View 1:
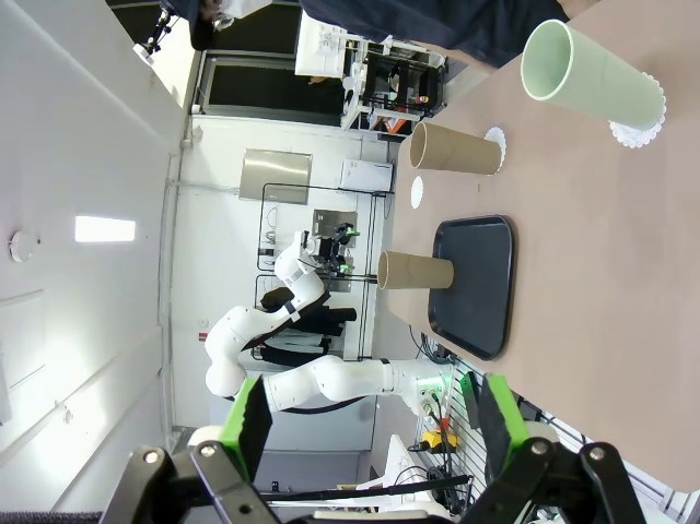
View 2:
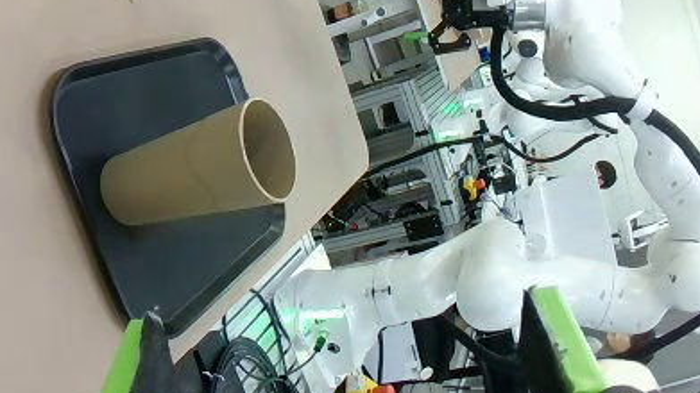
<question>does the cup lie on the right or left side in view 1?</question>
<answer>right</answer>
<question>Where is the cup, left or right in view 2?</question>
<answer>left</answer>
